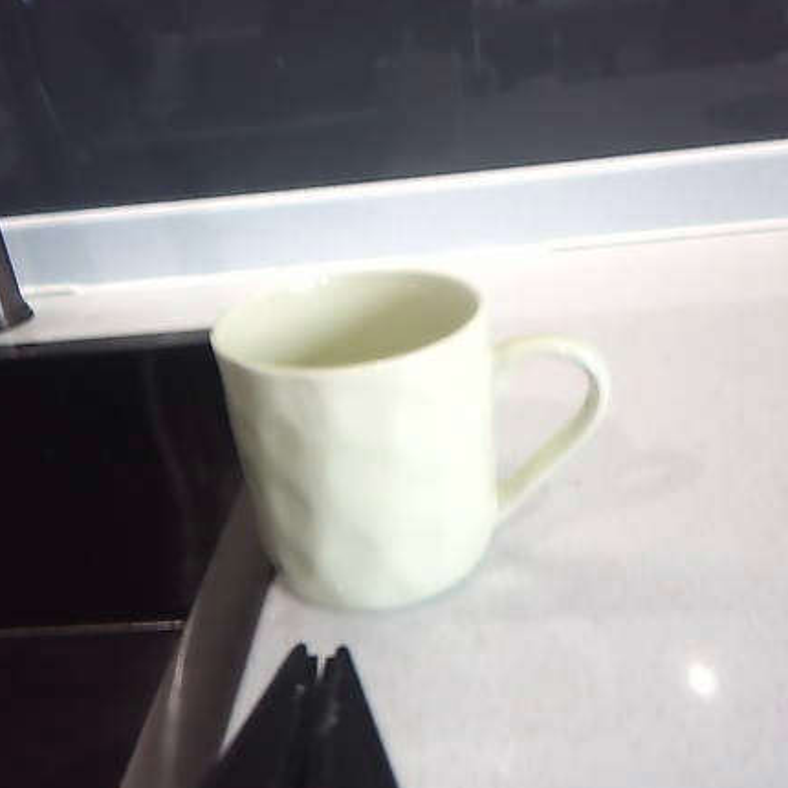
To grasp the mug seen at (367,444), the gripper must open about 11.8 centimetres.
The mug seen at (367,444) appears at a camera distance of 24.1 centimetres.
